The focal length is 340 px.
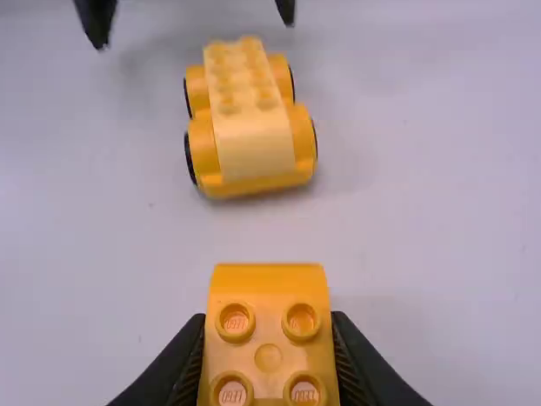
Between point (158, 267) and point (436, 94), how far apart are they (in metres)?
0.19

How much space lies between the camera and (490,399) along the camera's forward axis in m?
0.11

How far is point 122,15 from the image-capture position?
12.26 inches

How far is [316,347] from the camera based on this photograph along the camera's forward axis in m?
0.08

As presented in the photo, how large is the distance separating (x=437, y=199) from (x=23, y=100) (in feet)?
0.89

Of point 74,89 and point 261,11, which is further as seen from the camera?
point 261,11

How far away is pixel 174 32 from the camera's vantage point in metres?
0.29

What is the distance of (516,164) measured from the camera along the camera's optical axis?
0.576ft

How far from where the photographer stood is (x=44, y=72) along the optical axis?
0.26 metres

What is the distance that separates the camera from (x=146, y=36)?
28.4cm

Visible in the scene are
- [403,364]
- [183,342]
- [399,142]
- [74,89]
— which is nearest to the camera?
[183,342]

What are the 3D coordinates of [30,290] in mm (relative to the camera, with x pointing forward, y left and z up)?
(144, 103, -38)

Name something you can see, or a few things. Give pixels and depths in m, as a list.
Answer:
- yellow block (268, 355): 0.080 m

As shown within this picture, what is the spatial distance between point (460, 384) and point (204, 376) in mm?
91

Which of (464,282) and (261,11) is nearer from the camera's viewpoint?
(464,282)

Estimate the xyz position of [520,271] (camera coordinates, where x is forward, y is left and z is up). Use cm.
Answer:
(13.9, -10.3, -2.8)

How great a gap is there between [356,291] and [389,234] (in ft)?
0.11

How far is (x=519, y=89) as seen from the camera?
0.706 feet
